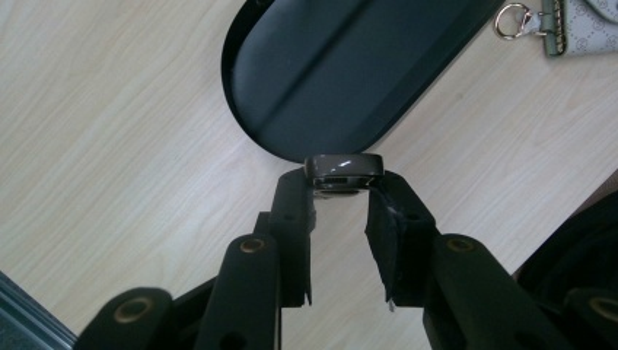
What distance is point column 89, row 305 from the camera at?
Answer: 29.4 cm, roughly.
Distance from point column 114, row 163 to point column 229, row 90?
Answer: Looks like 12.7 cm.
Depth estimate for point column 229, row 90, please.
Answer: Roughly 27.0 cm from the viewpoint.
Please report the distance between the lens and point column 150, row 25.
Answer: Estimated at 28.0 cm.
